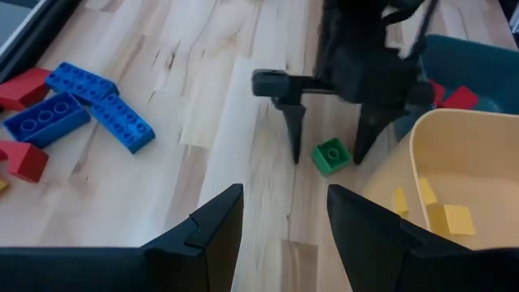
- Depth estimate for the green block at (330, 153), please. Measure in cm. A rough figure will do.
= 30
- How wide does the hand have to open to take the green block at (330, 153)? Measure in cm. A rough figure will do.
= 4
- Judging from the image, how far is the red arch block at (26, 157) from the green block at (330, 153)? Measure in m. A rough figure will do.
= 0.30
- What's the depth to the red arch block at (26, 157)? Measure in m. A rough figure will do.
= 0.24
